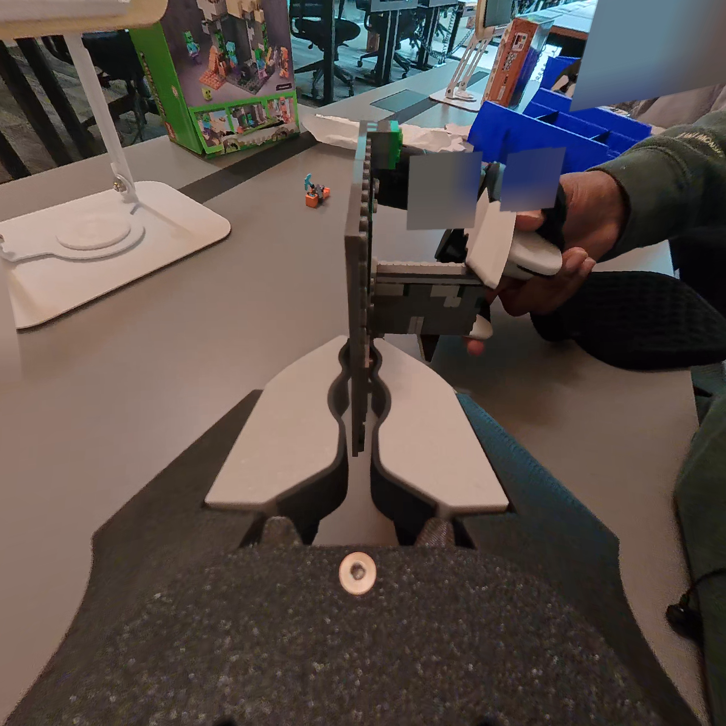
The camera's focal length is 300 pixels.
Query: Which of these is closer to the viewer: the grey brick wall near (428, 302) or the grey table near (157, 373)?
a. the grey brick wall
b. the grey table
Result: a. the grey brick wall
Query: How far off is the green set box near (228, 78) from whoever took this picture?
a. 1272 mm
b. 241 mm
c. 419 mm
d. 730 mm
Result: c. 419 mm
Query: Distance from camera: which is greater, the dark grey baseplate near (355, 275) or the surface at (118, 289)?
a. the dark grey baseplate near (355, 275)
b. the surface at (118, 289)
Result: b. the surface at (118, 289)
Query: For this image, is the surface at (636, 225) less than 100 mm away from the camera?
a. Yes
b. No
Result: b. No
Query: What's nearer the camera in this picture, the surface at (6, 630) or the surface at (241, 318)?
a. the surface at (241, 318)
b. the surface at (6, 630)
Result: b. the surface at (6, 630)
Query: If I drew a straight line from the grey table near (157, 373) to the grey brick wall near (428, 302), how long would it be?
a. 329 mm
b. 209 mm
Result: b. 209 mm
